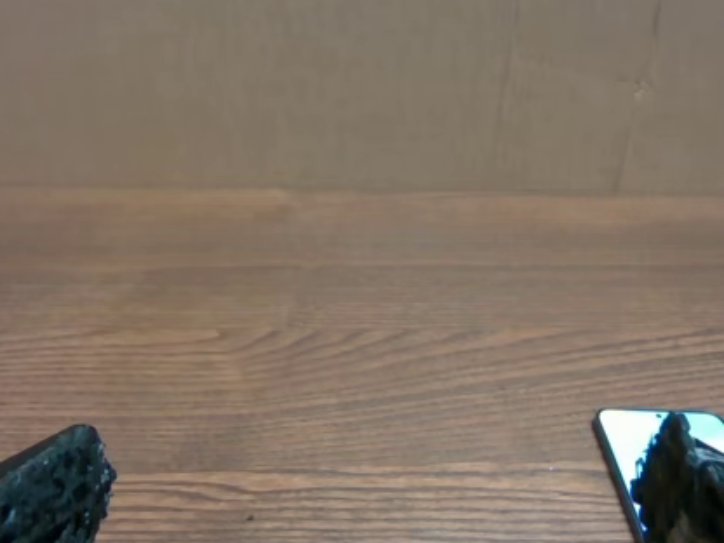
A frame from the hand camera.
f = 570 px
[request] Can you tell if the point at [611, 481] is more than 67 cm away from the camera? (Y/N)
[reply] N.
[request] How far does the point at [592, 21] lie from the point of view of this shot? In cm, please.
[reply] 54.5
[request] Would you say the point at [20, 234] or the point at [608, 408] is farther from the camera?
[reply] point at [20, 234]
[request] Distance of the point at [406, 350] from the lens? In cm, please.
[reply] 38.7
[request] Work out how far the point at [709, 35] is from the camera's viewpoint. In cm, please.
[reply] 55.3
